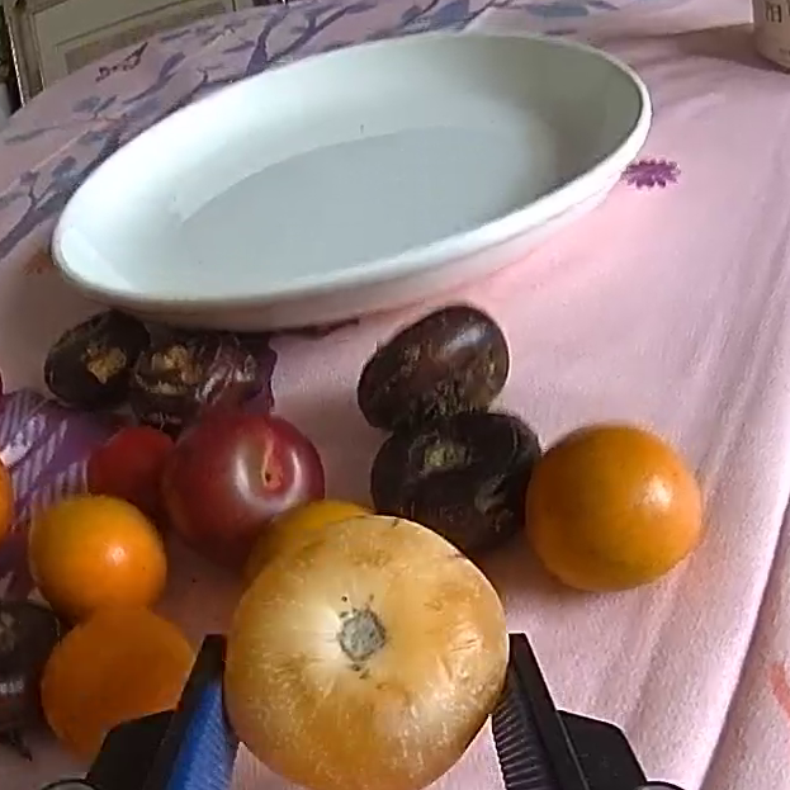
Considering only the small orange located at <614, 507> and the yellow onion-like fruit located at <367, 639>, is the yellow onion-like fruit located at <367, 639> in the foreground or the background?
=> the foreground
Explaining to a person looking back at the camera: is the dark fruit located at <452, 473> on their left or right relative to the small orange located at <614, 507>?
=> right
